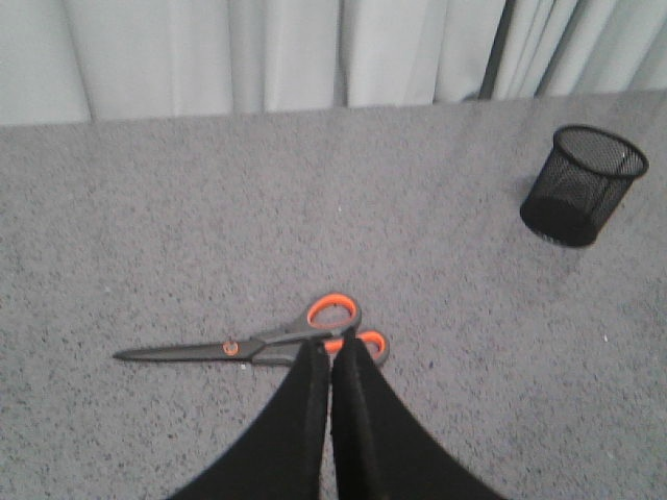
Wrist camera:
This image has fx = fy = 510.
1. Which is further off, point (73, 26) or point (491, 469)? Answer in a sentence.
It's point (73, 26).
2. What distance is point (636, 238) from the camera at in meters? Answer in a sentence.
The camera is 0.565 m from point (636, 238).
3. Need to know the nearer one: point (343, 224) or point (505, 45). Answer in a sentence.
That would be point (343, 224).
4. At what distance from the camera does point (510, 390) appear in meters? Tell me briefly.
Somewhere near 0.398 m.
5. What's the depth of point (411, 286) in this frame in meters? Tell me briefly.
Somewhere near 0.462 m.
